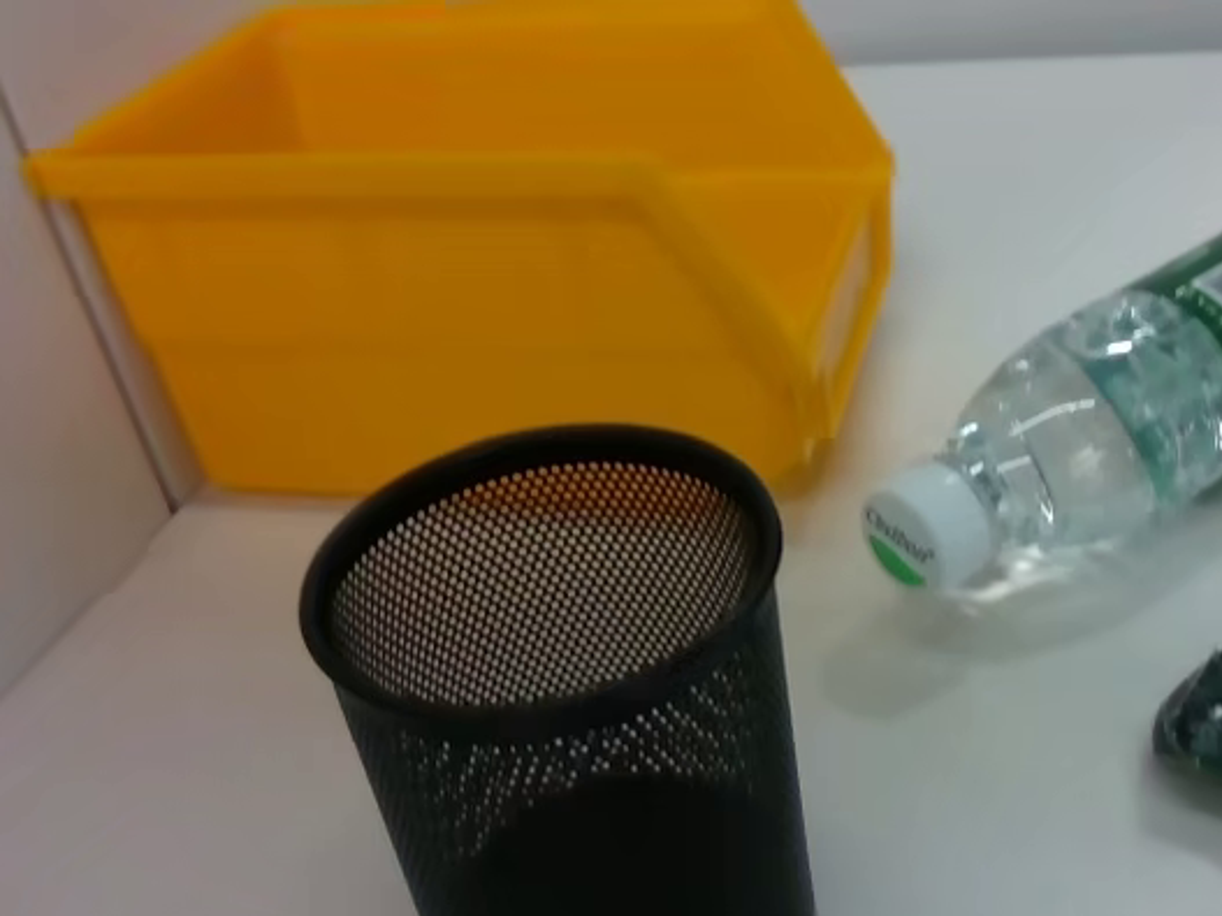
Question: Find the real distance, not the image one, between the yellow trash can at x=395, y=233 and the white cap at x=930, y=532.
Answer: 160 mm

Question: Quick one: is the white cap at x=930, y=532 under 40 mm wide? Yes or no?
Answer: Yes

